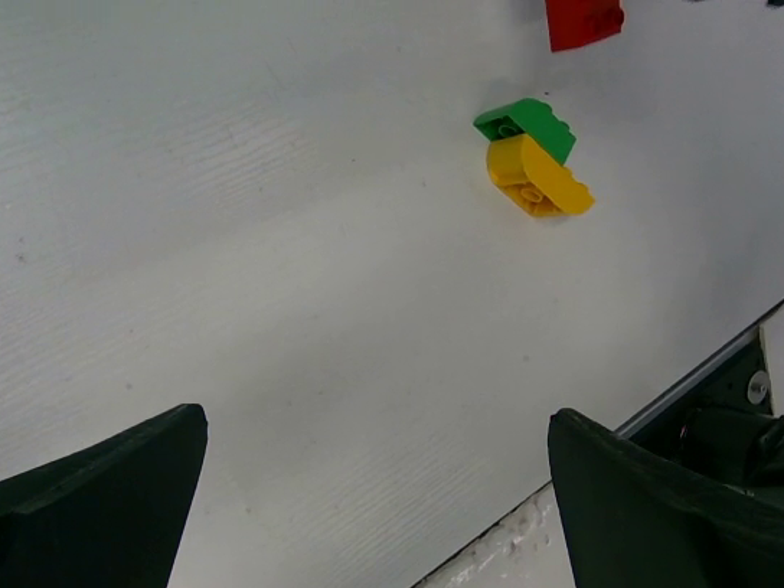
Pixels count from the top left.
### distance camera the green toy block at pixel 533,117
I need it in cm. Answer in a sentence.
I'd say 29.9 centimeters.

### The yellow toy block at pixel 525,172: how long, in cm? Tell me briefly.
Roughly 6.3 centimeters.

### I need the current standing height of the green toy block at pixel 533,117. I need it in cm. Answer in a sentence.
It's 3.1 centimeters tall.

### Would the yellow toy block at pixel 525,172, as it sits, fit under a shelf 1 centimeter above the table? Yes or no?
no

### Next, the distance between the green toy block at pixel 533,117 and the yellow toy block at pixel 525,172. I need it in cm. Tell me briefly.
2.9 centimeters or so.

